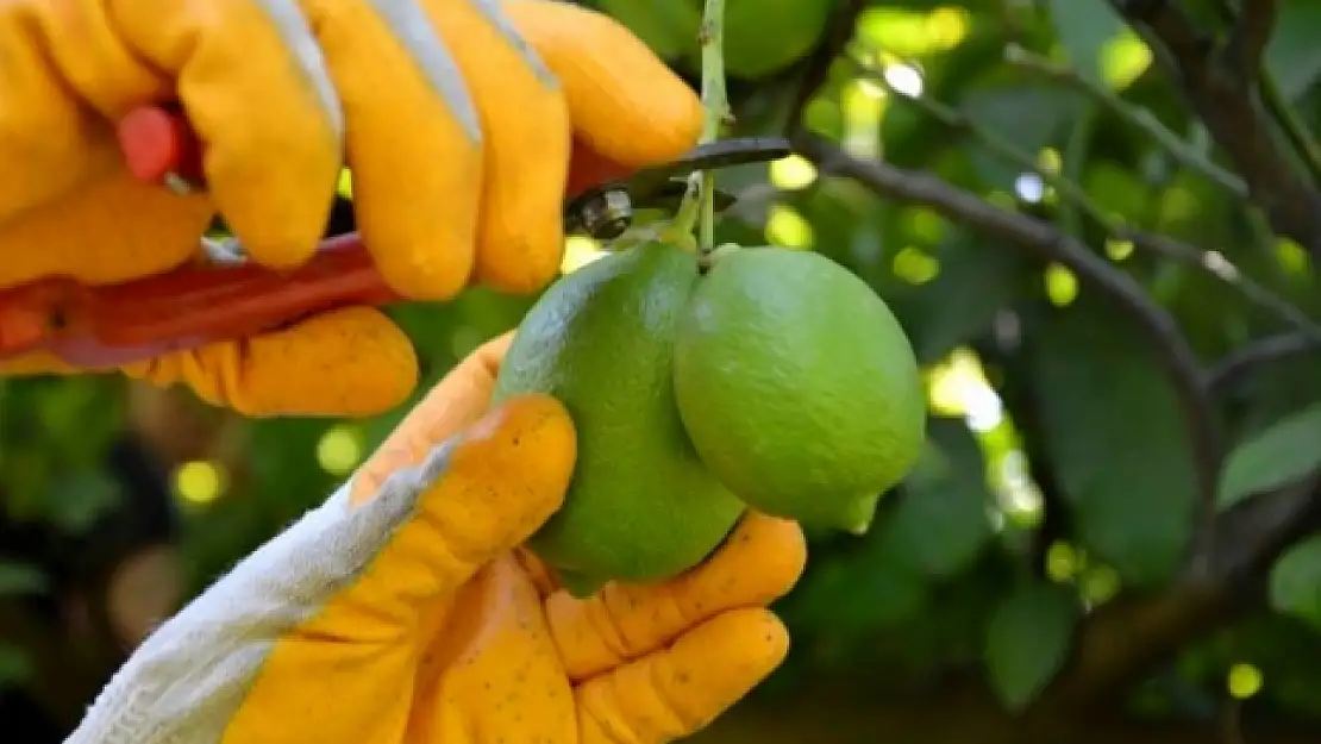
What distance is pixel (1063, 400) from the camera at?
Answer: Pixel (1063, 400) is at a depth of 79.0 cm.
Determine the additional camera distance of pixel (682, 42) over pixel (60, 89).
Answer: Compared with pixel (60, 89), pixel (682, 42) is farther from the lens by 17.1 cm.
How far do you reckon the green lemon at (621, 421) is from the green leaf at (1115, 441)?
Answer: From the green lemon at (621, 421) to the green leaf at (1115, 441) it is 32.3 cm.
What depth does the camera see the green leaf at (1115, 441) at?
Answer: The estimated depth of the green leaf at (1115, 441) from the camera is 78.5 cm.
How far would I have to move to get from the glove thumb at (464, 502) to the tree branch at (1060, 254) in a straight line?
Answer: The glove thumb at (464, 502) and the tree branch at (1060, 254) sit about 27.0 cm from each other.
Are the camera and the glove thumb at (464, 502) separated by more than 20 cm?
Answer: yes
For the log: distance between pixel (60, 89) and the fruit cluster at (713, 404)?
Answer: The distance separating pixel (60, 89) and the fruit cluster at (713, 404) is roughly 15.2 cm.
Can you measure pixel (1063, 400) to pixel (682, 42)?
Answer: distance from pixel (1063, 400) to pixel (682, 42) is roughly 24.6 cm
